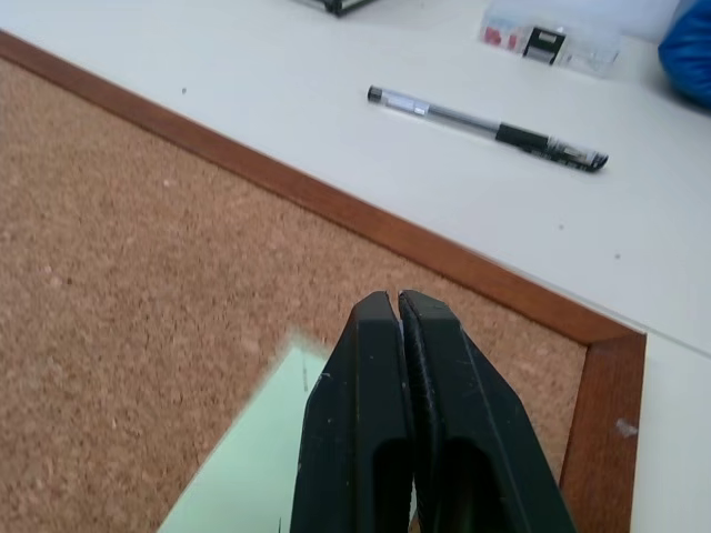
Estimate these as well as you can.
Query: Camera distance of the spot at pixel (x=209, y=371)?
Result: 12.7 centimeters.
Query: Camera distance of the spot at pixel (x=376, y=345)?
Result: 7.2 centimeters.
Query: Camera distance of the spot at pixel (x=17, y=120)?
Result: 19.3 centimeters.
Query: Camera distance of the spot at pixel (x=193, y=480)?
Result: 10.7 centimeters.
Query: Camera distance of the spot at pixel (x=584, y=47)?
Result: 33.4 centimeters.
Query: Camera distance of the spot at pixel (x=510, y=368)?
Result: 14.2 centimeters.
